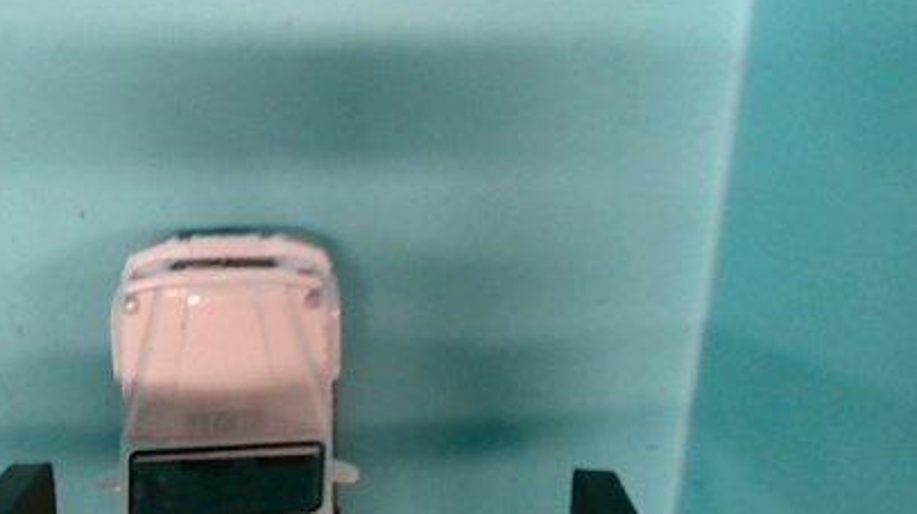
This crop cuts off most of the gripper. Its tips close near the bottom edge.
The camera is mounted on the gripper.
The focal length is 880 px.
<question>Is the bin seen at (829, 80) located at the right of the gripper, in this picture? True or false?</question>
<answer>true</answer>
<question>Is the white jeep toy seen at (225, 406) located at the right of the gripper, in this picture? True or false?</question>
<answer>false</answer>
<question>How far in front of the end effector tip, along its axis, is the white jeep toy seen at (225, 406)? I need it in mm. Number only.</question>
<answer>26</answer>
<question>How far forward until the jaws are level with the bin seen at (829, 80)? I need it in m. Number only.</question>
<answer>0.031</answer>
